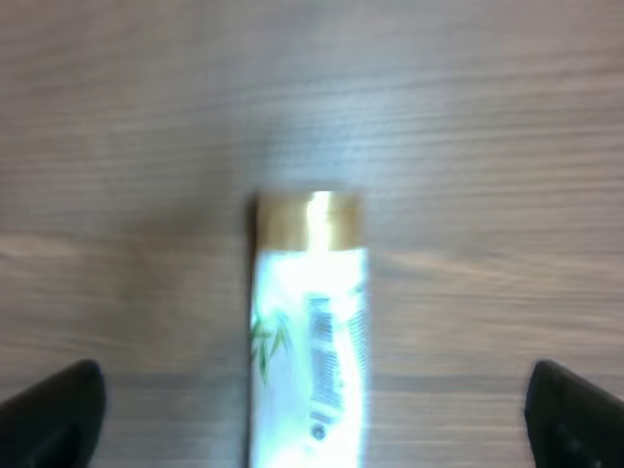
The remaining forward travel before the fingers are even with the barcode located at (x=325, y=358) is 68 mm.
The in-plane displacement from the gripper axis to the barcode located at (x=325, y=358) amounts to 8 mm to the right and 54 mm down.
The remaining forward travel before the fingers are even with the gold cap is 87 mm.
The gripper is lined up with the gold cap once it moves 1 mm to the right and 2 mm up.
